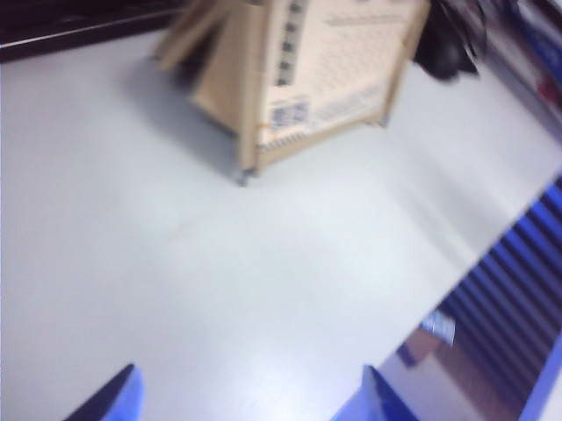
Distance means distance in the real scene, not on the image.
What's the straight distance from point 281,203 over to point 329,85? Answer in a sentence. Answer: Taking depth into account, point 281,203 and point 329,85 are 10.1 cm apart.
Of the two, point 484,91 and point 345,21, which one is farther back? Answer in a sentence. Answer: Of point 484,91 and point 345,21, the more distant from the viewpoint is point 484,91.
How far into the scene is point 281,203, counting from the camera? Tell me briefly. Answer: Point 281,203 has a depth from the camera of 30.5 cm.
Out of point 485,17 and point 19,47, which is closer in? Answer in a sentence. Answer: In the comparison between point 485,17 and point 19,47, the closer to the camera is point 19,47.
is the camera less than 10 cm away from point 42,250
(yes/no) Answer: No
